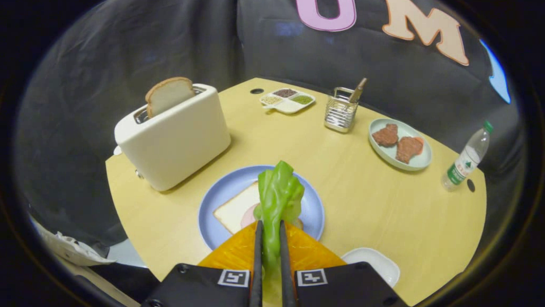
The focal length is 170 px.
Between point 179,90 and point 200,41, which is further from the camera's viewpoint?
point 200,41

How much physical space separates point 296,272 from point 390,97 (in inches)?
28.95

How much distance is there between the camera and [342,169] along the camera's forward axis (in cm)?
36.5

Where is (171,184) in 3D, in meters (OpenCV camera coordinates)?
(-0.218, 0.076, 0.324)

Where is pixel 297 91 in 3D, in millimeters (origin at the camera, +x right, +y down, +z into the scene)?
(98, -275, 630)

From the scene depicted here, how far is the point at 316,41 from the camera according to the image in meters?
0.576

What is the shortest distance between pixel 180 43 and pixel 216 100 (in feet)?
2.036

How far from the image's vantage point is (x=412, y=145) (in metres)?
0.367

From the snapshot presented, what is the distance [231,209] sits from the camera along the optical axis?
0.269 m

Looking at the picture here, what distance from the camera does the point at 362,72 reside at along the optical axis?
56.0 cm

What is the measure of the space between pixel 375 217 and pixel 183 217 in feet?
1.216

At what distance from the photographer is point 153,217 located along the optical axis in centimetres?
27.9

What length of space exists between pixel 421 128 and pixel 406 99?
15.1 centimetres

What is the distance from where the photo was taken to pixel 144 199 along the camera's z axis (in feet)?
1.024

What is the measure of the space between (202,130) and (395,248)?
0.462 metres

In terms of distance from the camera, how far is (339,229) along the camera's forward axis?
0.869ft

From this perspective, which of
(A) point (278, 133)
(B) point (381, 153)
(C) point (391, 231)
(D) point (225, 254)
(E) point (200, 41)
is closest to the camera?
(D) point (225, 254)

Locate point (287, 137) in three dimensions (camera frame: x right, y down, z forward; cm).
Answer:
(3.9, -5.0, 45.6)

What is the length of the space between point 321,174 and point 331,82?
0.543 metres

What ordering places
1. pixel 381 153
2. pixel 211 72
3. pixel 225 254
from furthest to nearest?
pixel 211 72 → pixel 381 153 → pixel 225 254

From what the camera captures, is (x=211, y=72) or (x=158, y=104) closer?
(x=158, y=104)

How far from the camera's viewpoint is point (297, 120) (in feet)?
1.682

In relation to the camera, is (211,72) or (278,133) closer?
(278,133)
